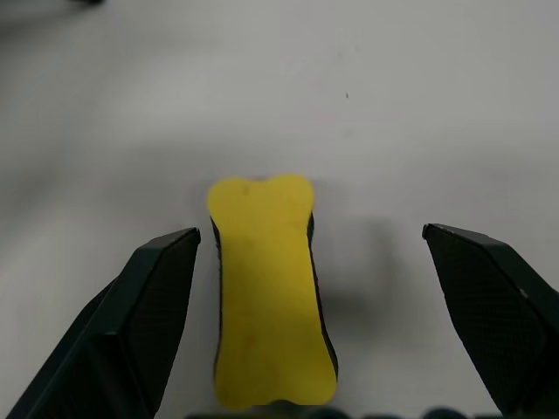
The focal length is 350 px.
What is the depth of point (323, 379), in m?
0.09
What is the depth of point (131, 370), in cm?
6.2
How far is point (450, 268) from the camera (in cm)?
8.9
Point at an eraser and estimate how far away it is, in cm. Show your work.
Location: (270, 289)
Opposite edges: (265, 179), (277, 400)
Apparent span = sqrt((277 - 265)^2 + (400 - 179)^2) = 221 px
Real span: about 6.8 cm
Distance = focal length * real span / apparent span = 350 * 6.8 / 221 = 10.8 cm
